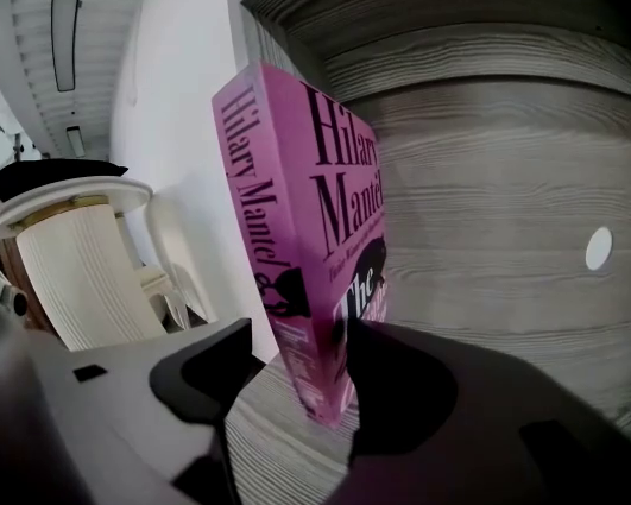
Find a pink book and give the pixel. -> <311, 228>
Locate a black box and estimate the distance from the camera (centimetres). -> Not in the image.
